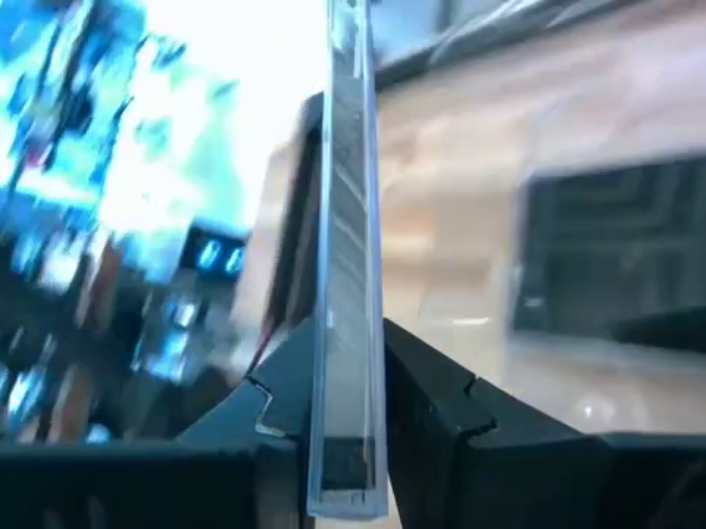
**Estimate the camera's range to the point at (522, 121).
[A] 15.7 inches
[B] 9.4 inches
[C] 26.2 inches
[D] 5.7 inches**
[A] 15.7 inches

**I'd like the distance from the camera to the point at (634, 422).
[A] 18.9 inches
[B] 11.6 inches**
[B] 11.6 inches

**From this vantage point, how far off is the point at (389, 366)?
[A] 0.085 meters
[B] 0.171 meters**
[A] 0.085 meters

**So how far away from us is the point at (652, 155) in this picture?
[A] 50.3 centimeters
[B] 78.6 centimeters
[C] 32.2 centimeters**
[C] 32.2 centimeters

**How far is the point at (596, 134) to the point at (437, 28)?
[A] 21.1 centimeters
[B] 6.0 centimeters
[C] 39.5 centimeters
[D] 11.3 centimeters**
[A] 21.1 centimeters

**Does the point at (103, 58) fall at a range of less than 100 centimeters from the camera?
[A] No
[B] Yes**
[A] No

